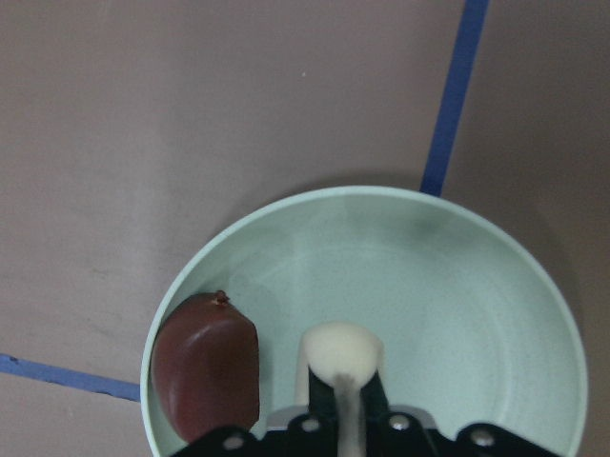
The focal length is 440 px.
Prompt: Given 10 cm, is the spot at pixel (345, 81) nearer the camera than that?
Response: No.

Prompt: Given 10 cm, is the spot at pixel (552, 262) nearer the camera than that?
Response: No.

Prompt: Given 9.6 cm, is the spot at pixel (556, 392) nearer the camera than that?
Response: No.

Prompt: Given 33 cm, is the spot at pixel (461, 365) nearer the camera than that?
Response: Yes.

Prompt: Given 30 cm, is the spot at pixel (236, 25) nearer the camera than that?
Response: Yes.

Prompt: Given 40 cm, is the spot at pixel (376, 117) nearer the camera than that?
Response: Yes.

